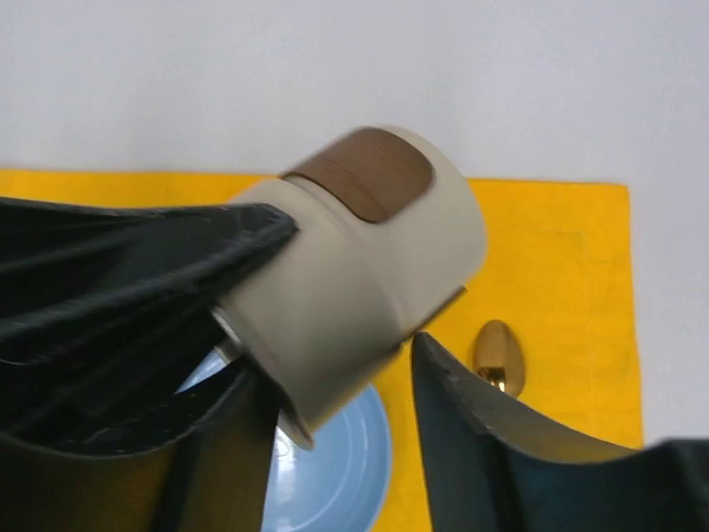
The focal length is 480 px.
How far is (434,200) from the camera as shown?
0.141 m

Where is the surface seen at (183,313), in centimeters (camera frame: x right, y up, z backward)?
(-3.8, -1.1, -10.7)

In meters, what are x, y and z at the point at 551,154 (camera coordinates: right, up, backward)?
(0.171, 0.097, -0.418)

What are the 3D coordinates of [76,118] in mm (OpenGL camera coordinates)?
(-236, 126, -411)

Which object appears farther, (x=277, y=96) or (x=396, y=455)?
(x=277, y=96)

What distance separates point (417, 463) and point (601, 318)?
0.638 feet

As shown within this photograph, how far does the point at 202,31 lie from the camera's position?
426mm

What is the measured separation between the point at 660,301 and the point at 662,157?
127 millimetres

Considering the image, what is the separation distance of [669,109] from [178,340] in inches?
18.85

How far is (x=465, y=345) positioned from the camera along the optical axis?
0.392m

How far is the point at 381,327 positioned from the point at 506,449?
2.55 inches

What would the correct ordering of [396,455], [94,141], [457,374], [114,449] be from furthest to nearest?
[94,141]
[396,455]
[457,374]
[114,449]

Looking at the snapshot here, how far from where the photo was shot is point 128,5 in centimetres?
42.7

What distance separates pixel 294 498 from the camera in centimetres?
36.9

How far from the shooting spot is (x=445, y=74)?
0.427 metres

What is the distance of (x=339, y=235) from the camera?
0.413 ft

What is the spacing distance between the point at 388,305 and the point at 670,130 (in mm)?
422

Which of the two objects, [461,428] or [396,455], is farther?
[396,455]

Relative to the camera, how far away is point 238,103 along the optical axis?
417 mm

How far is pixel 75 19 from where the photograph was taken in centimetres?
42.4

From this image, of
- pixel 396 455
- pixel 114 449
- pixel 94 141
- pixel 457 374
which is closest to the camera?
pixel 114 449

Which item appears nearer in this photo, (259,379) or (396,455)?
(259,379)

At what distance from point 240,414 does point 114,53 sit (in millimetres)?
433
